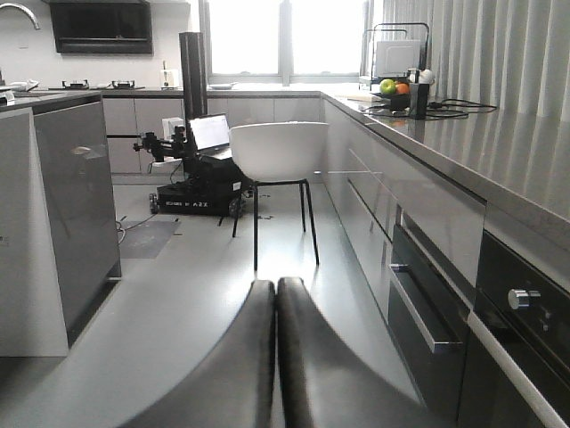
<question>Need depth of pixel [415, 350] from the camera.</question>
<answer>4.4 feet.</answer>
<question>Pixel [22, 345] is less than 10 feet from camera, true? True or false?</question>
<answer>True.</answer>
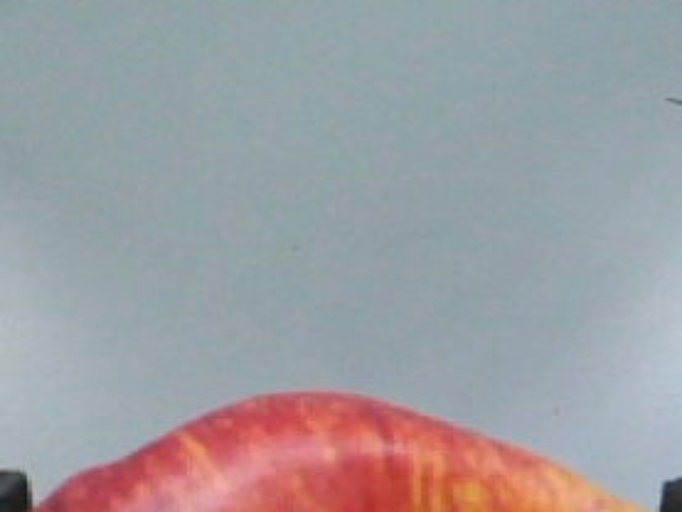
<question>Need depth of pixel [658, 176] from the camera.</question>
<answer>4.4 feet.</answer>
<question>Pixel [483, 107] is less than 2 feet from camera, true? True or false?</question>
<answer>False.</answer>
